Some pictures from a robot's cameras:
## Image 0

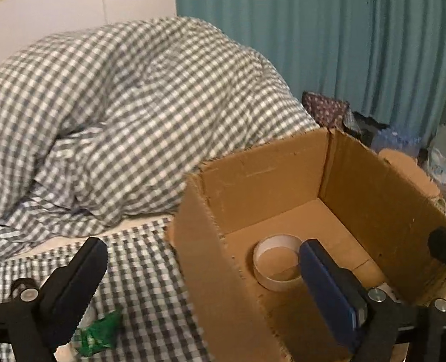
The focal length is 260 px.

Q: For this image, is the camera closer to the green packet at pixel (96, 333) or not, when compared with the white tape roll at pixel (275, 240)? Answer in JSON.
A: {"estimate": true}
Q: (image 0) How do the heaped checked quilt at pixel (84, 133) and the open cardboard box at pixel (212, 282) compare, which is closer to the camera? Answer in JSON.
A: {"estimate": "open cardboard box"}
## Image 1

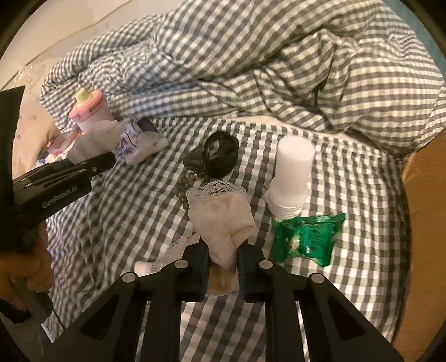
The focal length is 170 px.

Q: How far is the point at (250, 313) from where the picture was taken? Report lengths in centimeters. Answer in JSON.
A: {"estimate_cm": 14}
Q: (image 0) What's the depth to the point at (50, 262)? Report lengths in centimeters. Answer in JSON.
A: {"estimate_cm": 37}
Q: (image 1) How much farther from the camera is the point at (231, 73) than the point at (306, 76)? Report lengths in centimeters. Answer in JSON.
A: {"estimate_cm": 5}
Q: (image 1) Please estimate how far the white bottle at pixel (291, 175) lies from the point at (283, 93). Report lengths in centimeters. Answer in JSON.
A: {"estimate_cm": 21}
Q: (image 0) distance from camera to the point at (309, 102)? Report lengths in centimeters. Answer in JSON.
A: {"estimate_cm": 181}
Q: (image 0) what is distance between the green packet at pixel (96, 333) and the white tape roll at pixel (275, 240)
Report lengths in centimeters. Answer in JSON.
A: {"estimate_cm": 29}
